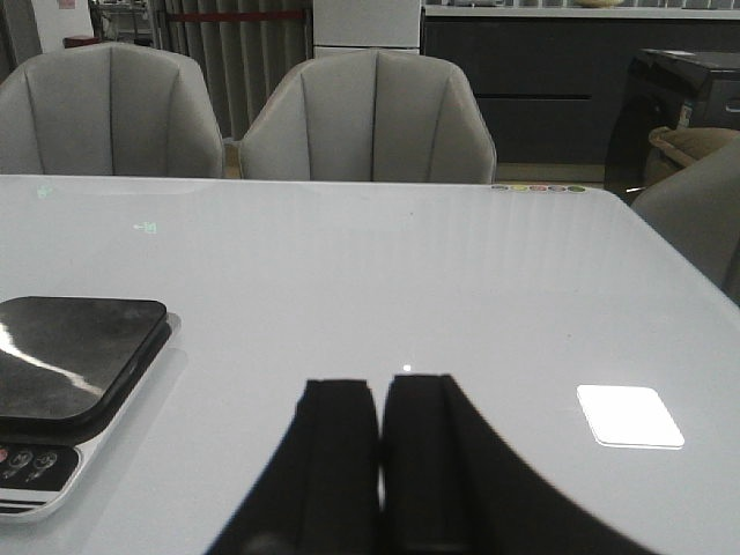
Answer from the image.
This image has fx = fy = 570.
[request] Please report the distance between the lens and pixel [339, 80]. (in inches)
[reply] approximately 44.1 inches
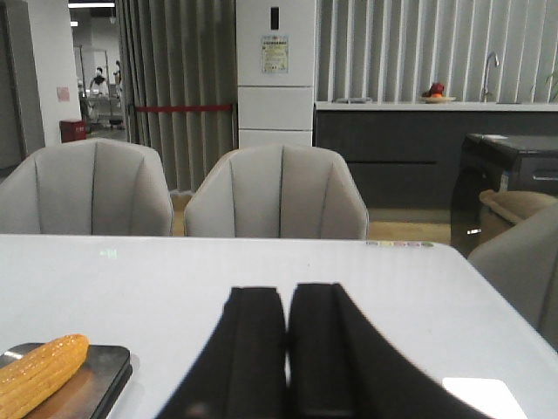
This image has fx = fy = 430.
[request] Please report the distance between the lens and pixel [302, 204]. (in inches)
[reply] approximately 46.4 inches
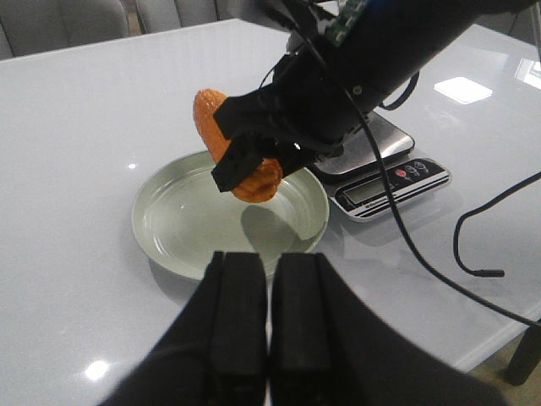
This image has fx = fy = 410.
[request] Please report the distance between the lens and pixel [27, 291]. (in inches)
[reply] approximately 14.9 inches
